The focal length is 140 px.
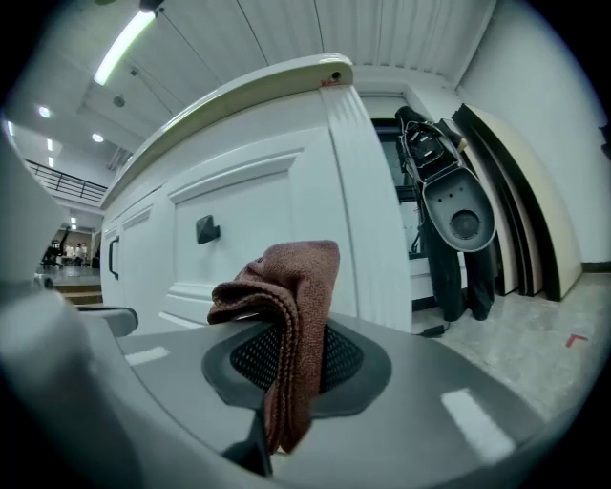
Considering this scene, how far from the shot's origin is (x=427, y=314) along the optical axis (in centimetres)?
81.2

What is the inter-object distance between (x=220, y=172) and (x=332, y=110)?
16.6 centimetres

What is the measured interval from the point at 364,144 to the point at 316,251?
0.131 meters

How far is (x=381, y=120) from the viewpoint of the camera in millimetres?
1327

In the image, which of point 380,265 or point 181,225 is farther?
point 181,225

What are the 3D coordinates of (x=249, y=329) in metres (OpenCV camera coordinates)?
(-0.030, 0.048, 0.067)

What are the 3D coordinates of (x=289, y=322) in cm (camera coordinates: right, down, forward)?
(-0.9, 4.7, 7.5)

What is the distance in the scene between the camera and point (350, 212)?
0.130m

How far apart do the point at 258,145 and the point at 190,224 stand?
0.471 ft

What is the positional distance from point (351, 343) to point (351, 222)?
3.88 inches

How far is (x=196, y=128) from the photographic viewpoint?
18.8 centimetres

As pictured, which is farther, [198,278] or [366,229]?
[198,278]

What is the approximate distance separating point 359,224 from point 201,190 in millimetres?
206

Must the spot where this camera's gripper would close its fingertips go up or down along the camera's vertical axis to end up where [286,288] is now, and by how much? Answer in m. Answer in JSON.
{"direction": "up", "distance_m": 0.023}

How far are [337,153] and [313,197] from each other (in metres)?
0.056

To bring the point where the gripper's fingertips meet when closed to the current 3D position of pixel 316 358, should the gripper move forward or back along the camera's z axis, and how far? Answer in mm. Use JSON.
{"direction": "back", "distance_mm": 32}

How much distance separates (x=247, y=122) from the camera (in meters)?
0.169

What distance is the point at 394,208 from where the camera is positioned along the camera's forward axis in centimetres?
12.2

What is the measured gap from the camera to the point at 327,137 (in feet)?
0.462

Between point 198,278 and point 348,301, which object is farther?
point 198,278

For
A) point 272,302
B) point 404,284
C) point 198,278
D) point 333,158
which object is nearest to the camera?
point 272,302

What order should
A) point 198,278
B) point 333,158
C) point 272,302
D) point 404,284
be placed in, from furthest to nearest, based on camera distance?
point 198,278
point 333,158
point 404,284
point 272,302

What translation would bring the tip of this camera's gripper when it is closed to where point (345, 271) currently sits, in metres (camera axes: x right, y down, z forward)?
(0.043, -0.025, 0.020)

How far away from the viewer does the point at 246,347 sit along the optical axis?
0.187 ft

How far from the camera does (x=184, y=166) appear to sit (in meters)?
0.186

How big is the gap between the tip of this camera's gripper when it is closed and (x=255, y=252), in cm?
7.5

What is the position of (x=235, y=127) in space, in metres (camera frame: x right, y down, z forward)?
(-0.106, -0.171, 0.173)
